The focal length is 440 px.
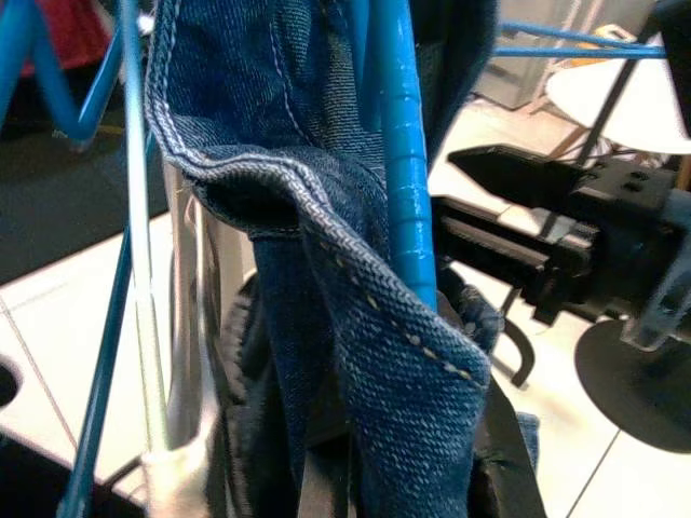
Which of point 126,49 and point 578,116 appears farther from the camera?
point 578,116

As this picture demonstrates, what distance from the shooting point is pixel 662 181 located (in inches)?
6.35

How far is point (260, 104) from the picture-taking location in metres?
0.122

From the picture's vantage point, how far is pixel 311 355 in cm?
9.9

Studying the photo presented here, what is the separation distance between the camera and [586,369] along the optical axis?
91.6cm

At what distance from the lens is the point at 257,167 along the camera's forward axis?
0.070m

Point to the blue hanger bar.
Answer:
(406,162)

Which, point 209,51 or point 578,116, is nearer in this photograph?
point 209,51

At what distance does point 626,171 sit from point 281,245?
147 mm

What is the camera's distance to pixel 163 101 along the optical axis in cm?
9.5

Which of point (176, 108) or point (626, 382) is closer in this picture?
point (176, 108)

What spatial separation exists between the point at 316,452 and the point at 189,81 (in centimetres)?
8.6

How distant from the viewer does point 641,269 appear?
15.7 centimetres

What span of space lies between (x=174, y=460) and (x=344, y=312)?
53 mm

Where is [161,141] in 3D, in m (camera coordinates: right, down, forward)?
(-0.038, -0.024, 0.089)

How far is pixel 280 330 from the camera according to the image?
0.099 metres

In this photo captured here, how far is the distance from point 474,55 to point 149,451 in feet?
0.430

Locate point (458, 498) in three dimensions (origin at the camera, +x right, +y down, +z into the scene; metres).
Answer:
(0.015, 0.032, 0.057)
